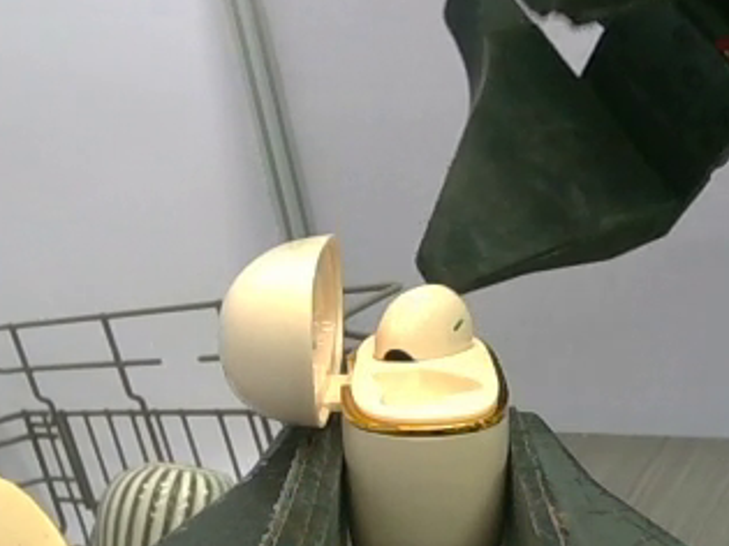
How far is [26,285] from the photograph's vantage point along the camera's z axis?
2.671 feet

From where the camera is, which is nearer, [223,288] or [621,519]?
[621,519]

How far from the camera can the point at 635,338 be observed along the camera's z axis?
837 mm

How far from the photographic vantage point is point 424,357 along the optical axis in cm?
12.3

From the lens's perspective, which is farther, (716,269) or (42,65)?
(42,65)

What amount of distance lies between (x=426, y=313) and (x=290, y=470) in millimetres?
30

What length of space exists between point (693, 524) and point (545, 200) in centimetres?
50.2

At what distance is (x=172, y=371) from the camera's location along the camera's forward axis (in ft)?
3.012

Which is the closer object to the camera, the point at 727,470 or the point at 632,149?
the point at 632,149

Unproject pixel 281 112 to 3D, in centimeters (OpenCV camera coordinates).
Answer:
(-8.9, -17.5, 102.1)

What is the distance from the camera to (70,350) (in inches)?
33.13

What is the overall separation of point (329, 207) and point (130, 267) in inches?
9.07

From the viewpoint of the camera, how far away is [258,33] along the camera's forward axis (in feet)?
3.293

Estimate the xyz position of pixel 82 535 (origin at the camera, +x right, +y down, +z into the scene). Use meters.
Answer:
(-0.236, 0.221, 0.775)

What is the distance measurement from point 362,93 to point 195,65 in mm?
176

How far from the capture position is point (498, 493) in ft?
0.397

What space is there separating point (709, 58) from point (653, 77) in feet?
0.062

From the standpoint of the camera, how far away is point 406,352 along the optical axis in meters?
0.123

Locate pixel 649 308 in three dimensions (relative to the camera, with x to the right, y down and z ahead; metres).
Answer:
(0.264, 0.033, 0.822)

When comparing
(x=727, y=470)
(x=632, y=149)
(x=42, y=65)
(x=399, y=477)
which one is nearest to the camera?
(x=399, y=477)

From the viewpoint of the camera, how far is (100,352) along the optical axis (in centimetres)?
86.2

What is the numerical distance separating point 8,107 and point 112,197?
122 millimetres

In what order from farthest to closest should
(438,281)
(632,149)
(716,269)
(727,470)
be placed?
1. (716,269)
2. (727,470)
3. (632,149)
4. (438,281)
